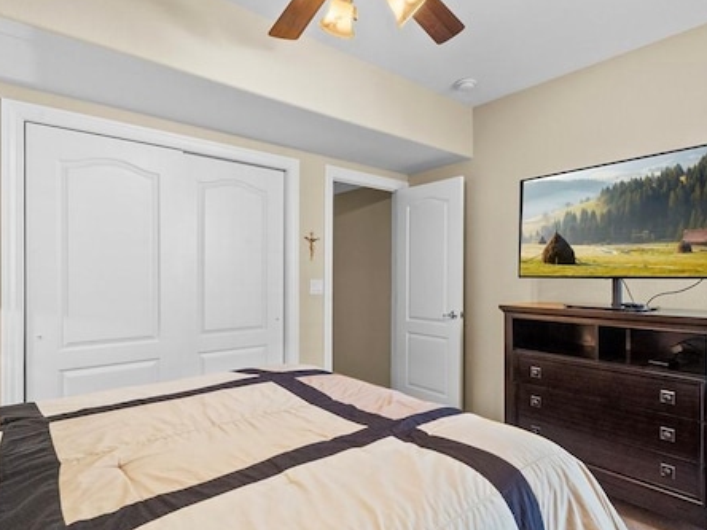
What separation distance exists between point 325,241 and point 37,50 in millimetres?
2028

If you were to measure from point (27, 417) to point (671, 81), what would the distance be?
3.40 meters

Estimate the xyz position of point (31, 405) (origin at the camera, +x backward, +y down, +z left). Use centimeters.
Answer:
(-163, 50, 115)

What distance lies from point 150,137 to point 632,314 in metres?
2.89

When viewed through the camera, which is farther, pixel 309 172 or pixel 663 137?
pixel 309 172

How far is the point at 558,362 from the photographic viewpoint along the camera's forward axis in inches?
90.6

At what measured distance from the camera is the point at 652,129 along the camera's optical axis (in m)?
2.47

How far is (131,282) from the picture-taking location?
2705 millimetres

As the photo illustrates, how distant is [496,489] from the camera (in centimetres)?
97

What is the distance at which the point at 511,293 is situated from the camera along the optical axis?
3.16m

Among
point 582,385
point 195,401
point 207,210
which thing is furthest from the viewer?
point 207,210

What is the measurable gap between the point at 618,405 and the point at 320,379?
1491 millimetres

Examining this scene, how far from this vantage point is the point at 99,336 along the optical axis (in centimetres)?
260

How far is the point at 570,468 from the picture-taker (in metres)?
1.14

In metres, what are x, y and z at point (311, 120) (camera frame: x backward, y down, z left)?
(-2.71, -0.89, 0.25)

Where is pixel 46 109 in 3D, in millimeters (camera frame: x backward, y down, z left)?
(-2435, -823, 1606)

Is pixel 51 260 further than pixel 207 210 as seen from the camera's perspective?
No

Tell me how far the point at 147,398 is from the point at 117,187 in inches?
60.3

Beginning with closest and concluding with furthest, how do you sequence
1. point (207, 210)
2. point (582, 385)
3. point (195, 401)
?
1. point (195, 401)
2. point (582, 385)
3. point (207, 210)

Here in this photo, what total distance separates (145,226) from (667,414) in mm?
3008

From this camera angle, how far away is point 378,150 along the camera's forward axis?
3.30 metres

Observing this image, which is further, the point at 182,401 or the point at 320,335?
the point at 320,335

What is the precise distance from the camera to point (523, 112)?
123 inches
